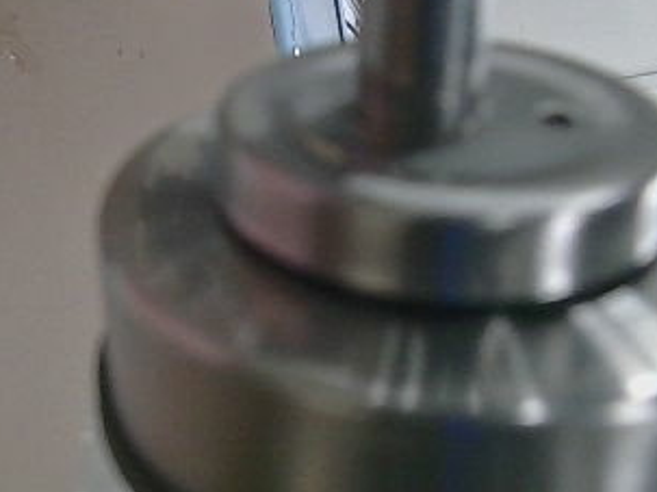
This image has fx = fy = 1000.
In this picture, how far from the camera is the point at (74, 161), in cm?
37.0
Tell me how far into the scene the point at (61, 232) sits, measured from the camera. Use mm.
355
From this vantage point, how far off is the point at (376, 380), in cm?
21.7
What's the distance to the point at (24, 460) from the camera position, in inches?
12.4
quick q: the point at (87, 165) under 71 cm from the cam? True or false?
true
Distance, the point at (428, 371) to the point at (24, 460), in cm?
15.7
